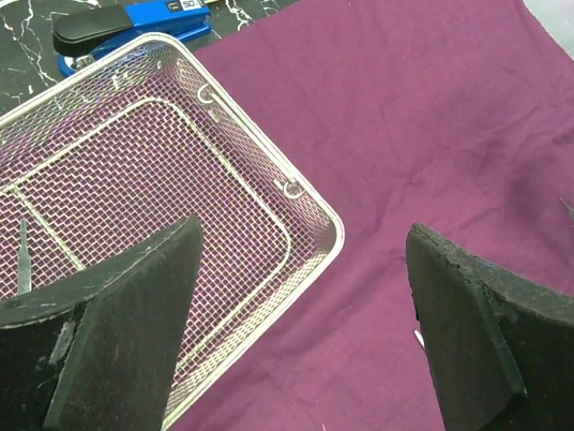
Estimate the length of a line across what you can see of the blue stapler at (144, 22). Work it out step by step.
Actual size ≈ 14.3 cm
Edge pixels: (54, 49), (204, 5)
Size in the image = √((204 - 54)² + (49 - 5)²) = 156 px
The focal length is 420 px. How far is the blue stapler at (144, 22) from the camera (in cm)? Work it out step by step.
Depth = focal length × actual size / size in the image = 420 × 14.3 / 156 = 38.5 cm
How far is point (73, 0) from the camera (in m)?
0.42
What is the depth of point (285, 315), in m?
0.39
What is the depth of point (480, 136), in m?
0.51
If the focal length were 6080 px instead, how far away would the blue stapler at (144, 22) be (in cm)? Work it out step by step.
Depth = focal length × actual size / size in the image = 6080 × 14.3 / 156 = 557.3 cm
